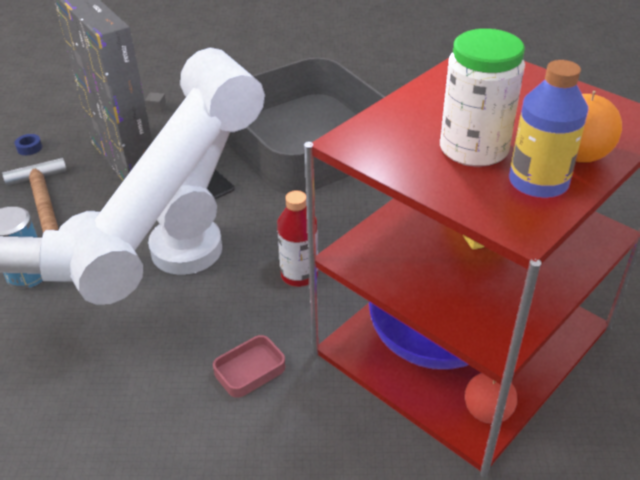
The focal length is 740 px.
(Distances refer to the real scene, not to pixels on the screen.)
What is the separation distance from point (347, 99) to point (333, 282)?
0.521 metres

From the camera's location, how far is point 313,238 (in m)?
0.927

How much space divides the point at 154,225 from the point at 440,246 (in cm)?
55.7

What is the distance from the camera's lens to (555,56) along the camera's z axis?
173.2 cm

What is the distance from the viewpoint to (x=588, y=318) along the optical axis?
1105 millimetres

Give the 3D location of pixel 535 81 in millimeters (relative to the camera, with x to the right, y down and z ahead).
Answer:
(270, -199, 935)

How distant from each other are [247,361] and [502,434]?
364mm

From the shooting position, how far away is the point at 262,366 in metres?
1.060

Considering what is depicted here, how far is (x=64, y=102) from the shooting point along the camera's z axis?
1614 millimetres

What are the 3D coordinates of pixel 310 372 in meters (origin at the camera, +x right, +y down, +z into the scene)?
(-0.013, 0.188, 1.055)

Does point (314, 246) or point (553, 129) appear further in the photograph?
point (314, 246)

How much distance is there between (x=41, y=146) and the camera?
58.29 inches

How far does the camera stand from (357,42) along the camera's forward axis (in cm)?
180.0

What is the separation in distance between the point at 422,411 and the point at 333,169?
1.743ft

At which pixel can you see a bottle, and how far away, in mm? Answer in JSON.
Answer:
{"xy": [549, 132], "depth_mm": 711}

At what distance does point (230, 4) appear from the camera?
197.3 centimetres

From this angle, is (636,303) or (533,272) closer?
(533,272)

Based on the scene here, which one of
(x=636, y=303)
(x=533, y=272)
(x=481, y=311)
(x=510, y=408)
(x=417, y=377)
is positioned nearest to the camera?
(x=533, y=272)
